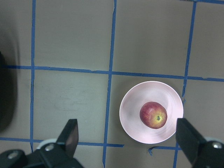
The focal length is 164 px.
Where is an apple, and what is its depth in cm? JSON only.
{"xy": [153, 115], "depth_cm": 45.1}
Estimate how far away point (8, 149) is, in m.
0.527
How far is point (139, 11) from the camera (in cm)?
49.0
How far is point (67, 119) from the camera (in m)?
0.522
